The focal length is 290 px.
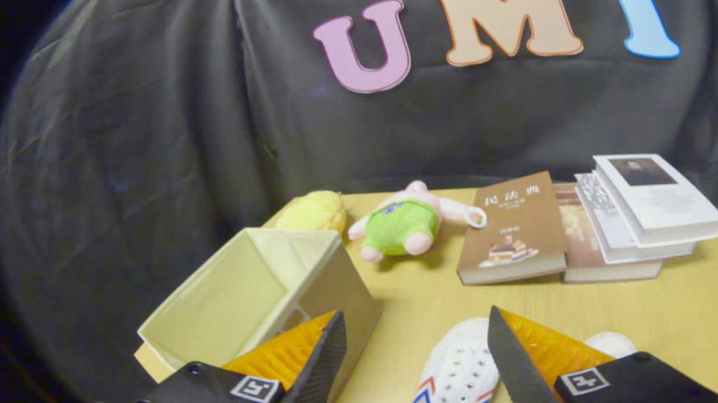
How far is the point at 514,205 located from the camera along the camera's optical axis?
46.6 centimetres

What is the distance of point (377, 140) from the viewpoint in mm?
891

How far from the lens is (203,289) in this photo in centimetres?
35.6

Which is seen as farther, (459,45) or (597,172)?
(459,45)

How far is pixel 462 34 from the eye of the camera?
1.953ft

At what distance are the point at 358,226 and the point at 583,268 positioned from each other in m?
0.41

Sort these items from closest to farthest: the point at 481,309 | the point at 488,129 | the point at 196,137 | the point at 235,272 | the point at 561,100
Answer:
the point at 481,309
the point at 235,272
the point at 561,100
the point at 488,129
the point at 196,137

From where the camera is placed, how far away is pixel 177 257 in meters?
0.78

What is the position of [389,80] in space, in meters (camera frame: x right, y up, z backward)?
(0.073, 0.406, -0.770)

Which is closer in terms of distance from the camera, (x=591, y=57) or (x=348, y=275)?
(x=348, y=275)

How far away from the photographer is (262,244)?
43.4cm

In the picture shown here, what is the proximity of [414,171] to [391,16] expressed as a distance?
1.844 ft

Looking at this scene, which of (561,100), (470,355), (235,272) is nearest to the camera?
(470,355)

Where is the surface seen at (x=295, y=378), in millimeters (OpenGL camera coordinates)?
(-27, -72, -84)

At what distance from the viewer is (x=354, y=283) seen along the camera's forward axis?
0.36m

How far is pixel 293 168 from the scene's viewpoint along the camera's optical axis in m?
1.05

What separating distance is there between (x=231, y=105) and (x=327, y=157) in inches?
16.85

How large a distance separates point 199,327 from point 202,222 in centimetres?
62.5

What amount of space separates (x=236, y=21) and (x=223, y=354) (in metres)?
1.20

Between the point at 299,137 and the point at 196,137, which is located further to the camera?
the point at 299,137

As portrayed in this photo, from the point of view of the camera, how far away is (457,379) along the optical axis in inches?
8.84

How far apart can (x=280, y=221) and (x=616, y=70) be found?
0.94 m

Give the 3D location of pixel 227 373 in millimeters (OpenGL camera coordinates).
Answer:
(-51, -68, -76)
